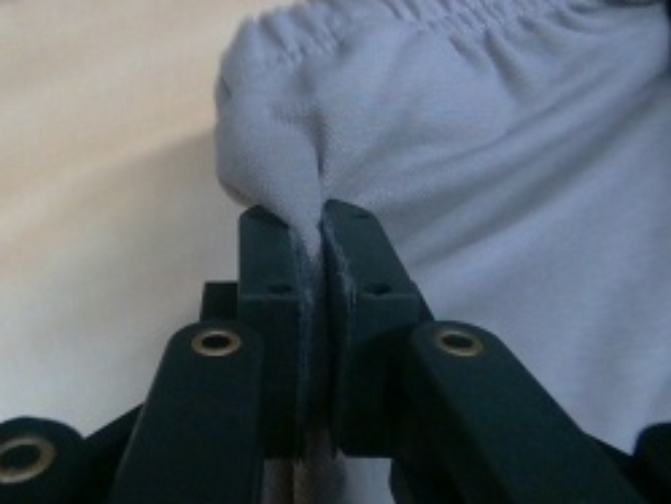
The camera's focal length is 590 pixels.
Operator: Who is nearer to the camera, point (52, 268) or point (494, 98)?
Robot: point (494, 98)
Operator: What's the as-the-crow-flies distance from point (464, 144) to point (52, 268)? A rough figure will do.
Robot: about 14cm
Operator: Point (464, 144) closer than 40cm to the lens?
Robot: yes
